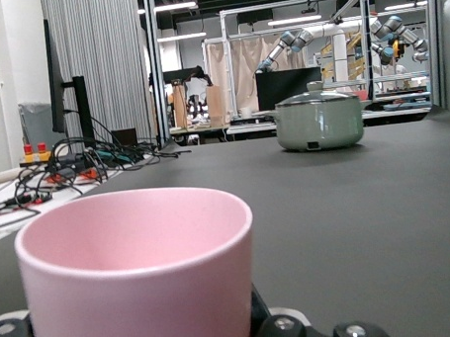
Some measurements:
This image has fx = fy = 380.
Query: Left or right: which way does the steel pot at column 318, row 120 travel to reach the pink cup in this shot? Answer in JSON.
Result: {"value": "left"}
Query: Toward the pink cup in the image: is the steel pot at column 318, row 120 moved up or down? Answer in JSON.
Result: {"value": "down"}
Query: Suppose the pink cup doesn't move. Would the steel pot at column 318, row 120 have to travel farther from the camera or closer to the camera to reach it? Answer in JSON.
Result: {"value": "closer"}
